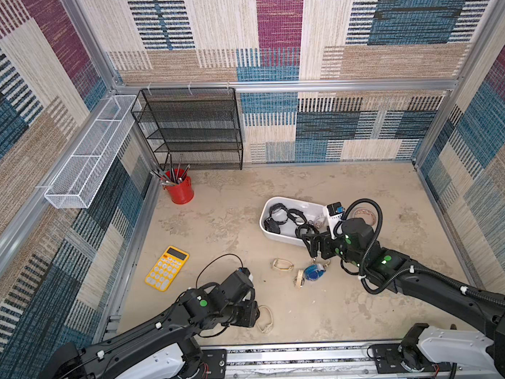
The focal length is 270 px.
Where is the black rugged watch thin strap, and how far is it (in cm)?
(278, 212), 106.9 cm
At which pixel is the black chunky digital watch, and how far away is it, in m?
(270, 225), 0.962 m
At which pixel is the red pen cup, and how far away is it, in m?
(182, 193), 1.103 m
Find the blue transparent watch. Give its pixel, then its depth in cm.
(313, 272), 85.4 cm
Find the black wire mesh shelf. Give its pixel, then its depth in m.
(194, 128), 1.121 m
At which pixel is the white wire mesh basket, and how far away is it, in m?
(117, 117), 0.916 m
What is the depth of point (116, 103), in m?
0.930
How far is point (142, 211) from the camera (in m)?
1.145
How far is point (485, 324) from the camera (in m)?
0.445
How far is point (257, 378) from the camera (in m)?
0.735
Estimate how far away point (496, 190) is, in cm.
82.8
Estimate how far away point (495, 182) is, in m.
0.834
